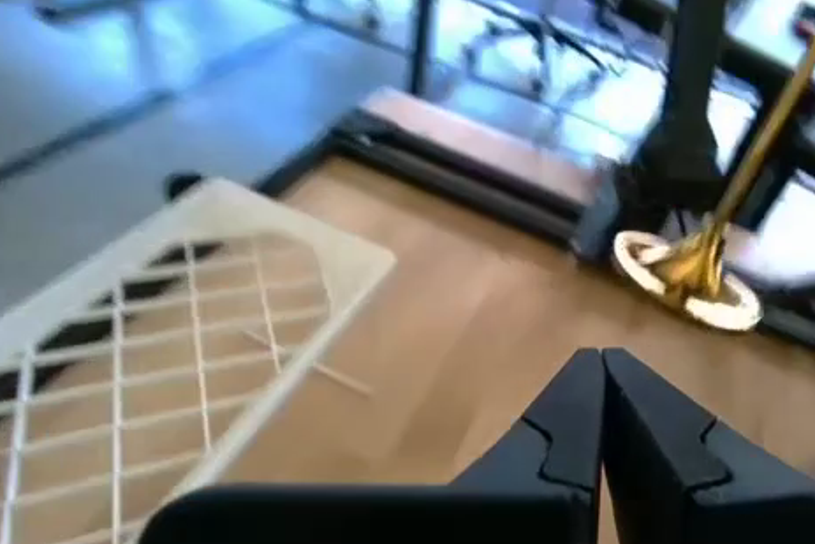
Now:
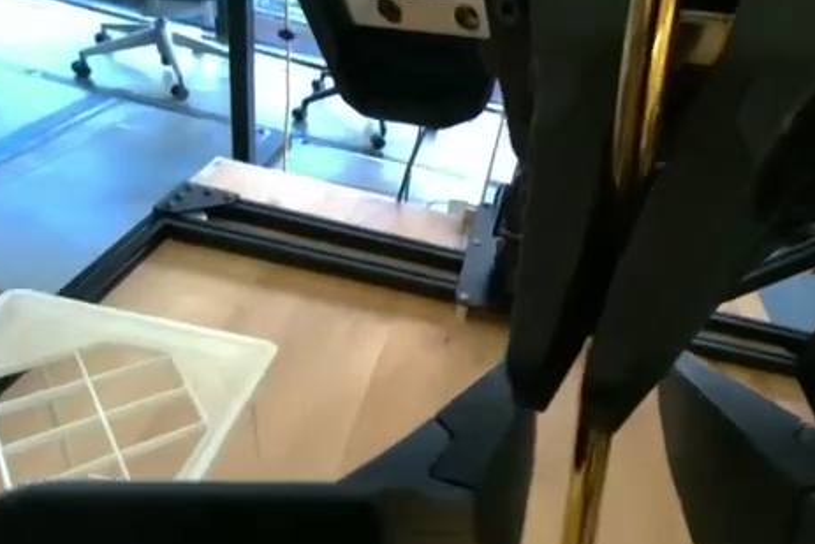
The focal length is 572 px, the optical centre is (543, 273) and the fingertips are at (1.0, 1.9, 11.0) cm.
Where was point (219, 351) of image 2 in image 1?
[351, 253]
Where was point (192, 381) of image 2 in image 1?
[327, 273]
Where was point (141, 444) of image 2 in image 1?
[284, 313]
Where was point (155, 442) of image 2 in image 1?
[294, 315]
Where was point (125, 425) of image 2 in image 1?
[276, 296]
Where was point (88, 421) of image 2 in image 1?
[252, 288]
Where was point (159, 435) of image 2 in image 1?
[296, 309]
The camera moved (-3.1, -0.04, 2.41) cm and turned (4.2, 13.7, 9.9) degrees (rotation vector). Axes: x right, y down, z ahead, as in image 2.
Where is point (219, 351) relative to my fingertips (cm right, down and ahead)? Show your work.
Match in image 1: (351, 253)
Lens distortion: small, but there's too little parallax to triangulate reliably
Estimated depth ≈ 30.0 cm
Right of the camera ≈ -17.2 cm
Down from the camera ≈ 4.1 cm
Offset = (right, down, depth) − fingertips = (-17.2, 4.1, 30.0) − (1.0, 1.9, 11.0) = (-18.2, 2.2, 19.0) cm
Is that point where the fingertips would close? no
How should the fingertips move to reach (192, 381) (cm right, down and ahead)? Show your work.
Match in image 1: (327, 273)
Lens distortion: small, but there's too little parallax to triangulate reliably
Estimated depth ≈ 28.7 cm
Right of the camera ≈ -17.8 cm
Down from the camera ≈ 5.5 cm
Offset = (right, down, depth) − fingertips = (-17.8, 5.5, 28.7) − (1.0, 1.9, 11.0) = (-18.8, 3.6, 17.7) cm
Is that point where the fingertips would close? no
